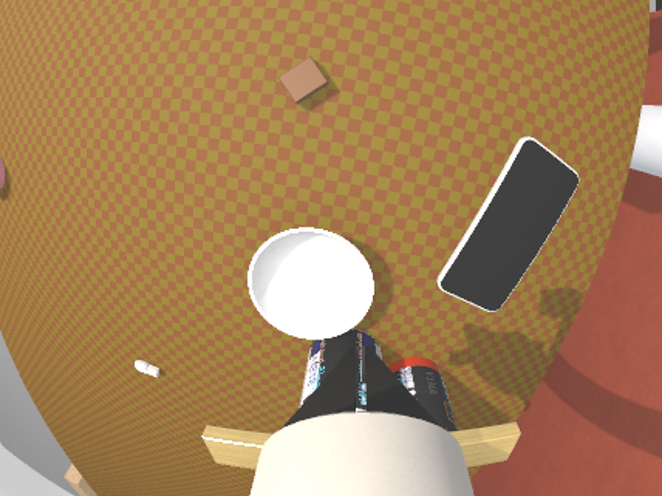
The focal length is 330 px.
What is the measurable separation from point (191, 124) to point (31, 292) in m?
0.38

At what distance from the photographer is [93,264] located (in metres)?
0.32

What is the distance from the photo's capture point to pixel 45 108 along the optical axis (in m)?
0.26

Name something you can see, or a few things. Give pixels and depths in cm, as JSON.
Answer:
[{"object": "bowl", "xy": [310, 283], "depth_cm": 30.2}, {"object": "block", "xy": [303, 79], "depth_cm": 22.7}, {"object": "phone", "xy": [509, 226], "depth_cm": 26.4}, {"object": "plug", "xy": [146, 368], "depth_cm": 35.9}]

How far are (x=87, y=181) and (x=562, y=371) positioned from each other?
0.83 meters

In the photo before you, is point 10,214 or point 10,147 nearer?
point 10,147

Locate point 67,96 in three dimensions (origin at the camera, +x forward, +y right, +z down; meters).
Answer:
(0.250, -0.282, -0.153)

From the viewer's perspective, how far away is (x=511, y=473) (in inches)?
23.12

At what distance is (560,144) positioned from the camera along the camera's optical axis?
0.24 m

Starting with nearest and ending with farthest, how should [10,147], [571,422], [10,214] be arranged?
[10,147] → [10,214] → [571,422]

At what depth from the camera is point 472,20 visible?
209 mm

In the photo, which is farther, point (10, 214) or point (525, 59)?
point (10, 214)

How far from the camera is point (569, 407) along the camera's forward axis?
477mm

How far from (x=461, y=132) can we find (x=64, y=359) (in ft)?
2.03

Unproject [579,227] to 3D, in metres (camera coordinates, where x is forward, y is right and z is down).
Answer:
(0.267, 0.245, -0.017)

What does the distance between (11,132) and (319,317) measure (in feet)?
1.46

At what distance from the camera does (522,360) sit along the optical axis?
0.33 metres

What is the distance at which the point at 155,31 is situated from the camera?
22.6 cm
